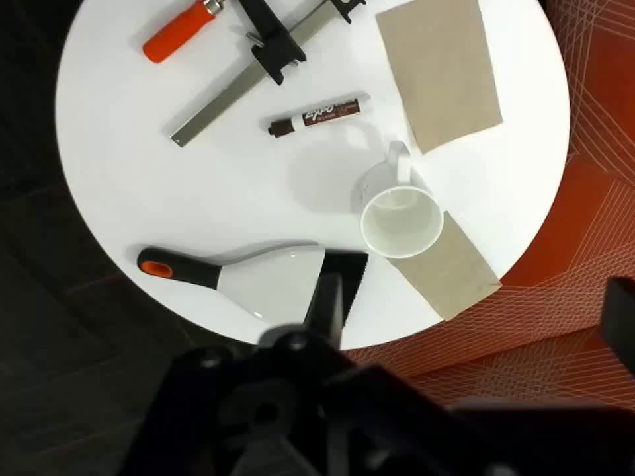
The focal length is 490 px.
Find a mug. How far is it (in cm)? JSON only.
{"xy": [401, 223], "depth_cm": 61.6}
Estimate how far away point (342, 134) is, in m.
0.574
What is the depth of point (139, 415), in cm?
183.2
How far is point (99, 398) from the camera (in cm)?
175.5
